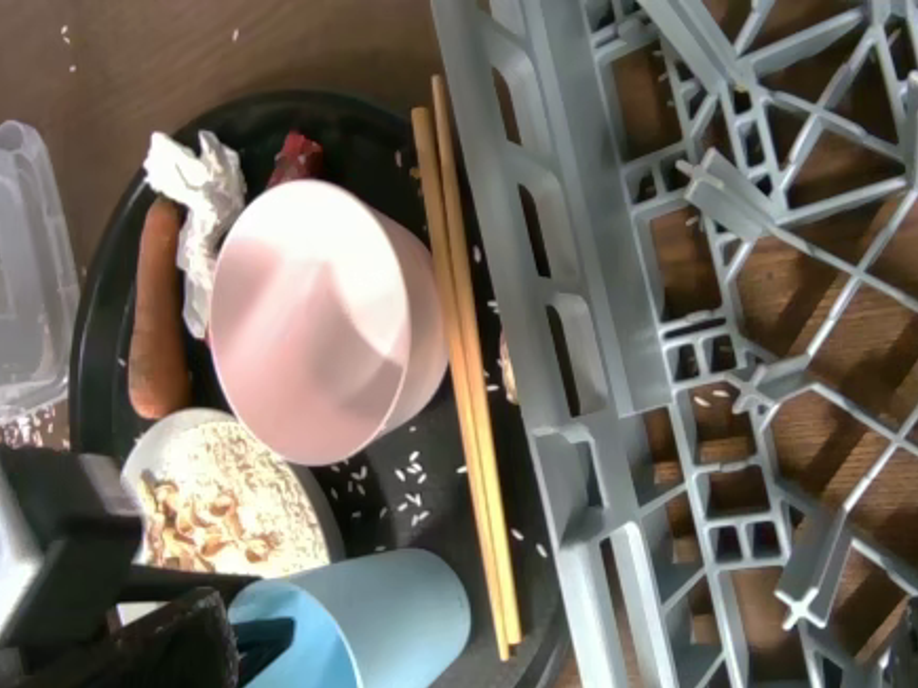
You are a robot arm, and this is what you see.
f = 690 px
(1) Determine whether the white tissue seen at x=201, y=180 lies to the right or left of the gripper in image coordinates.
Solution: left
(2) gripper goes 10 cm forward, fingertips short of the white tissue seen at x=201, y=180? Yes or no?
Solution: yes
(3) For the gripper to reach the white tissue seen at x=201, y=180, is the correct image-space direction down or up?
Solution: up
